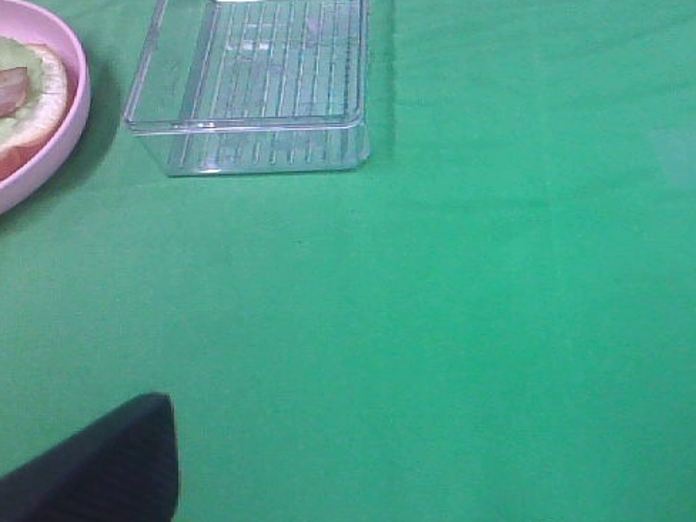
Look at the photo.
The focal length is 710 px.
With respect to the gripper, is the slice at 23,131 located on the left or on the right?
Left.

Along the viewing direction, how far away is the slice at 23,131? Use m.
0.423 metres.

